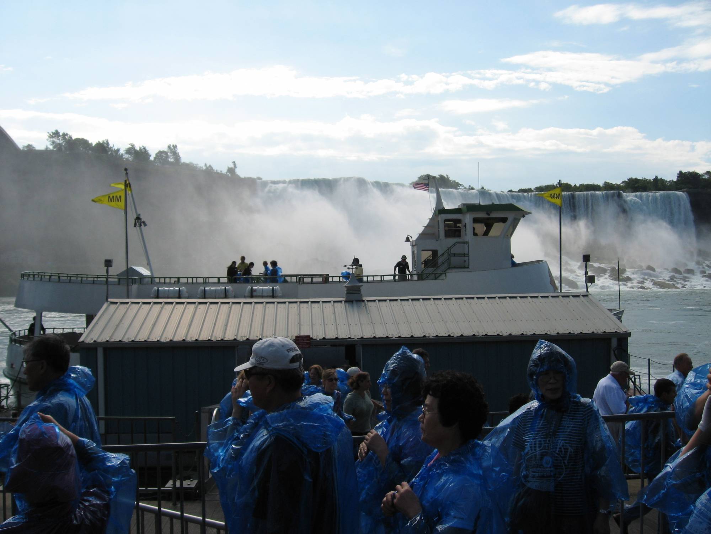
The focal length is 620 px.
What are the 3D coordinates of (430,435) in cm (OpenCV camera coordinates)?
(35, 79, 291)

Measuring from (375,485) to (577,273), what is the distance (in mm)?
68907

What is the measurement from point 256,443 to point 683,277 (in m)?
76.5

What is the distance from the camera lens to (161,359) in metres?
11.8

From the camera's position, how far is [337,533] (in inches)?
118

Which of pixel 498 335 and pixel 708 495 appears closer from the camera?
pixel 708 495

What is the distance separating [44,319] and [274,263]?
38212 mm

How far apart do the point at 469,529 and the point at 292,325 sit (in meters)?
10.1

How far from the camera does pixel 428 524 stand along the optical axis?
2678 mm

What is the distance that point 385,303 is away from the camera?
13.3 meters

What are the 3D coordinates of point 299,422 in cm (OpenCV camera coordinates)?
(-26, 72, 288)

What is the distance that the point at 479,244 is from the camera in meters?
25.3

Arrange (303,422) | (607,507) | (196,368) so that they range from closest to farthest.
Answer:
(303,422) < (607,507) < (196,368)

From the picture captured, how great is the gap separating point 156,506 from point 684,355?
629 centimetres

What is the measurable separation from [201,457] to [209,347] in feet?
25.2

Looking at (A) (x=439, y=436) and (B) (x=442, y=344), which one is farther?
(B) (x=442, y=344)

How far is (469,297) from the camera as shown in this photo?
43.7 ft

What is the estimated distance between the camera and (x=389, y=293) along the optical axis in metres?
23.0

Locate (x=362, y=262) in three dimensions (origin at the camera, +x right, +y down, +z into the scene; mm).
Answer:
(525, -355, 49562)

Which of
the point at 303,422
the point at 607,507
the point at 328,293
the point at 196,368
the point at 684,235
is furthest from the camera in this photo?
the point at 684,235

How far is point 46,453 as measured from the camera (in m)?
3.02

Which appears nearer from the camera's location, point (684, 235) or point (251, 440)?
point (251, 440)

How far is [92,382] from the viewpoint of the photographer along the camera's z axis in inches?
155
